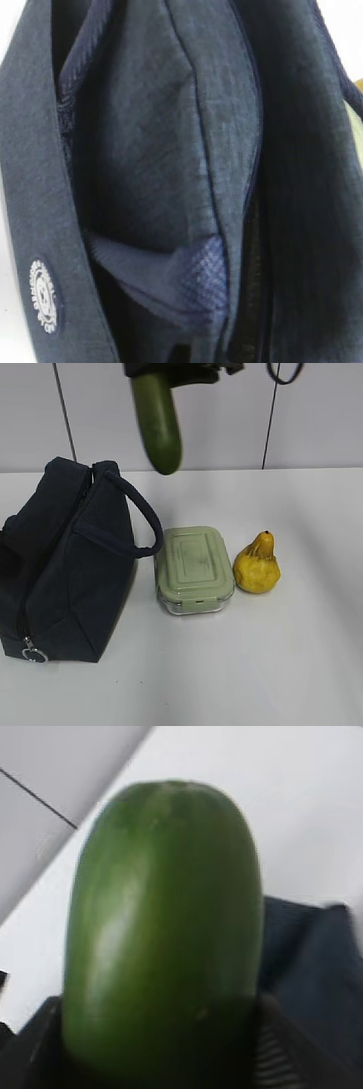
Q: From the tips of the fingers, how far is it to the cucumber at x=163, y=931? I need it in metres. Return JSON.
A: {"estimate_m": 0.046}
